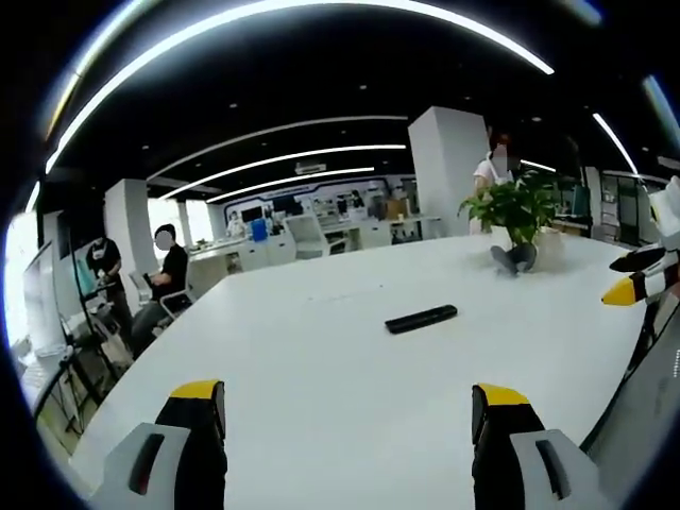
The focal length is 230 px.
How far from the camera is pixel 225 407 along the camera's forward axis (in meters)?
0.244

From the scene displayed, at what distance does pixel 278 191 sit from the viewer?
5.154 m

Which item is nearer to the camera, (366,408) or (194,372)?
(366,408)

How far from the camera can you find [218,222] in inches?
205.33

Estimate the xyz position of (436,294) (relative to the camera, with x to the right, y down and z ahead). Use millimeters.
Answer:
(207, 52, 524)

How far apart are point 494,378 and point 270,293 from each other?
668 millimetres

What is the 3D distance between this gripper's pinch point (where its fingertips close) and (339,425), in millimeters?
157

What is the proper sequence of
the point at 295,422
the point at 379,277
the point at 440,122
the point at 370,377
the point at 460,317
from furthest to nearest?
the point at 440,122 > the point at 379,277 > the point at 460,317 > the point at 370,377 > the point at 295,422

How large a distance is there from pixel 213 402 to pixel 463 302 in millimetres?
496

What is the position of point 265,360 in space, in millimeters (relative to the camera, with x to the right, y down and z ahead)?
(-155, 156, 359)

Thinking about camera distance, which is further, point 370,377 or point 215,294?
point 215,294

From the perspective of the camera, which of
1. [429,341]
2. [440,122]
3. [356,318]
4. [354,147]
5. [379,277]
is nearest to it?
[429,341]

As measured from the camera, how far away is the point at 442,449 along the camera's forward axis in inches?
6.32

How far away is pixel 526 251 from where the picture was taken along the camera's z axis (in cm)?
56.0

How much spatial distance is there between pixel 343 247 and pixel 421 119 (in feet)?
8.199

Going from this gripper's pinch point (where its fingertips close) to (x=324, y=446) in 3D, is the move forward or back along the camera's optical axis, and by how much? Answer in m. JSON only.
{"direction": "forward", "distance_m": 0.064}

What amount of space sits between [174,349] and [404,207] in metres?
3.126

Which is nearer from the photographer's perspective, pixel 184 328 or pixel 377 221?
pixel 184 328

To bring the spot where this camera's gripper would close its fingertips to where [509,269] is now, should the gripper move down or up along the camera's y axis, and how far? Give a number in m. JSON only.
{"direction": "up", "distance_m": 0.063}

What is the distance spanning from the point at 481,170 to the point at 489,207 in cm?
85.7

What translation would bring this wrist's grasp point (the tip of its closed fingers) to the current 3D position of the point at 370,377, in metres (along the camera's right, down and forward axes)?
(0.029, 0.098, 0.171)

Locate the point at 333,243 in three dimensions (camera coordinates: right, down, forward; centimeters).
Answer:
(-18.7, -29.6, 222.7)

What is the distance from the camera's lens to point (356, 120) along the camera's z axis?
3.278 m

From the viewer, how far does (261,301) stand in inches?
25.86

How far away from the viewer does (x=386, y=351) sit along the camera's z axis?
1.145 feet

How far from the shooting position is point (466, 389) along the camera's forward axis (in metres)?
0.233

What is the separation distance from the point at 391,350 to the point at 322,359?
0.115 metres
